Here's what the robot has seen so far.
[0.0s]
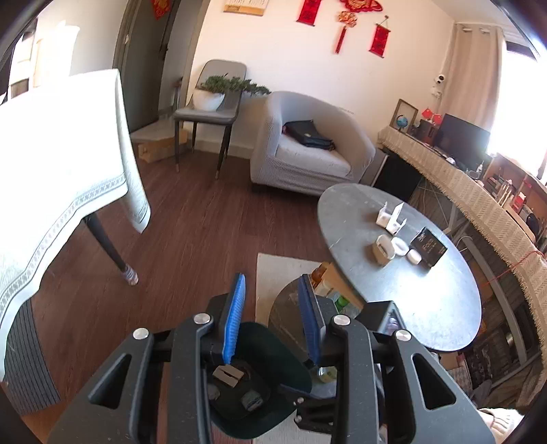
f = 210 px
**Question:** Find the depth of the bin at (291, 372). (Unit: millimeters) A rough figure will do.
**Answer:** 407 mm

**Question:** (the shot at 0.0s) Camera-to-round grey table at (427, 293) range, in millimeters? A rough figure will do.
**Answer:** 279 mm

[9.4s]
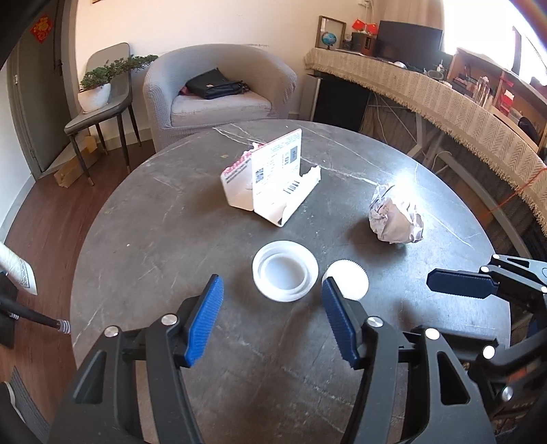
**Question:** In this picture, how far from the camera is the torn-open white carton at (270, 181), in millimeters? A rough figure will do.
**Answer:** 168 mm

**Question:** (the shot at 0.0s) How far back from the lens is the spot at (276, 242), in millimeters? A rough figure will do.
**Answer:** 1073 mm

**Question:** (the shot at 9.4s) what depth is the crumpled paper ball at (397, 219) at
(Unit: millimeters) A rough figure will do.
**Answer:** 144 mm

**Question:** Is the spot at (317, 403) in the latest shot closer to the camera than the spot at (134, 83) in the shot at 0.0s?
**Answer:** yes

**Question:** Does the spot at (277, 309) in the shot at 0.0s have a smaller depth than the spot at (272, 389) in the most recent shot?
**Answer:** no

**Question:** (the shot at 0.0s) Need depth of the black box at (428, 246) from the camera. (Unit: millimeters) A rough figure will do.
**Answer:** 342 mm

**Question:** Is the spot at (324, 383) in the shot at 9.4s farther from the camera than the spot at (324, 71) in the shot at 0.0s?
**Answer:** no

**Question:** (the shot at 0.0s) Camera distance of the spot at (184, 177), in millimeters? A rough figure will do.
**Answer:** 1334 mm

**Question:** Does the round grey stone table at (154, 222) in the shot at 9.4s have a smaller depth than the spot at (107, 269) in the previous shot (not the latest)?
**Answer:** yes

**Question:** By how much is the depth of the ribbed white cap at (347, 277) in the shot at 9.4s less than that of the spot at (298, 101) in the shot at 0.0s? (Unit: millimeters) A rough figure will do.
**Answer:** 1249 mm

